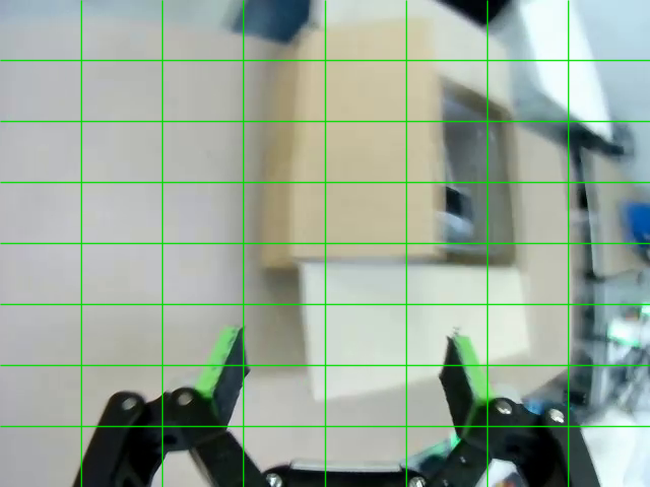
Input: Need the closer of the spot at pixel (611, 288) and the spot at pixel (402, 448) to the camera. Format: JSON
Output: {"result": "spot at pixel (402, 448)"}
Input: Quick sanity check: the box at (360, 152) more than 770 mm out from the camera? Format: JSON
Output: {"result": false}
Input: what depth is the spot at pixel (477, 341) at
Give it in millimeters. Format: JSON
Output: {"result_mm": 451}
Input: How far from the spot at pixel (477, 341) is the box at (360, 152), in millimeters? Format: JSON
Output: {"result_mm": 295}
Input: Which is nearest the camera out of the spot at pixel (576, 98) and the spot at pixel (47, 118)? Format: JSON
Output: {"result": "spot at pixel (47, 118)"}
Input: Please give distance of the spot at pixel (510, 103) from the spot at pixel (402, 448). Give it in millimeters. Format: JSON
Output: {"result_mm": 579}
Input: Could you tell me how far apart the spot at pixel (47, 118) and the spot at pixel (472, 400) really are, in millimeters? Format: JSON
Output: {"result_mm": 454}
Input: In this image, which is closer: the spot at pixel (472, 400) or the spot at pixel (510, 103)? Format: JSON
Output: {"result": "spot at pixel (472, 400)"}
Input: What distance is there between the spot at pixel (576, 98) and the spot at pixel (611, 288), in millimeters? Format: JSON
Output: {"result_mm": 967}
